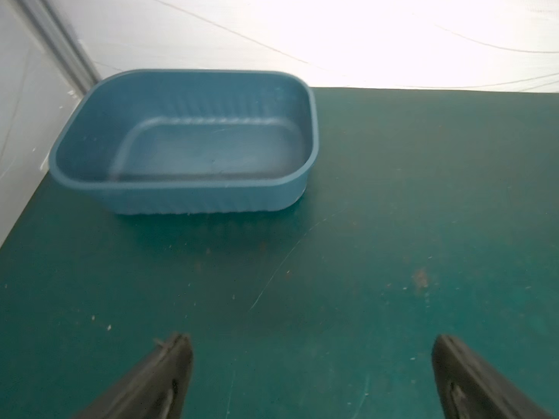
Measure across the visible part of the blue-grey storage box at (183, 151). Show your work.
Actual size: about 16.7 cm
Opposite edges: (182, 69), (184, 213)
Size in the image = sqrt((184 - 182)^2 + (213 - 69)^2) = 144 px
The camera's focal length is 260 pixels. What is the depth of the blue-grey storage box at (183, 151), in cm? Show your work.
Depth = focal length * actual size / size in the image = 260 * 16.7 / 144 = 30.2 cm
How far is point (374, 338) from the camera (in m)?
0.217
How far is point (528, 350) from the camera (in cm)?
21.8
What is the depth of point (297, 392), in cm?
19.6
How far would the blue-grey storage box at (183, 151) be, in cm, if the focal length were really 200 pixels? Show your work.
Depth = focal length * actual size / size in the image = 200 * 16.7 / 144 = 23.2 cm
